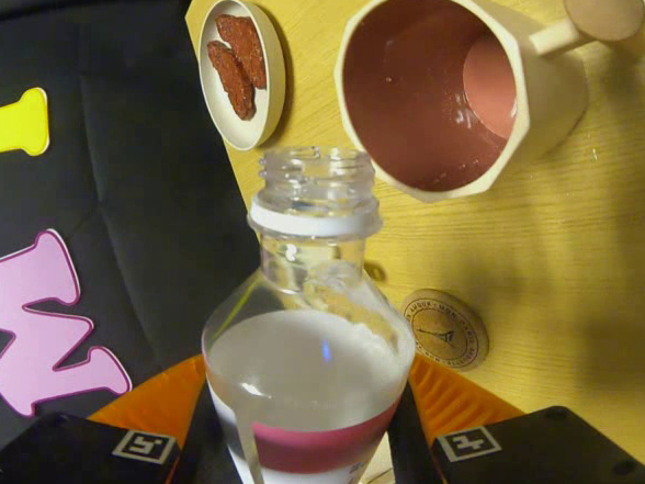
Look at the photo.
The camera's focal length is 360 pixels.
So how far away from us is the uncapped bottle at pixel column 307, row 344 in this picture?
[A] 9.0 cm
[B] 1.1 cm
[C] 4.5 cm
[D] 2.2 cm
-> [A]
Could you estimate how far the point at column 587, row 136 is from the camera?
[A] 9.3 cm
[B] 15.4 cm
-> [B]
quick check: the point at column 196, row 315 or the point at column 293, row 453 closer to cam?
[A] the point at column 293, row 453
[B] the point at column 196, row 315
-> [A]
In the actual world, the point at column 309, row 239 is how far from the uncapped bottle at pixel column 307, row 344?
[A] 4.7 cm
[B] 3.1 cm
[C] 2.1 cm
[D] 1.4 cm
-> [B]
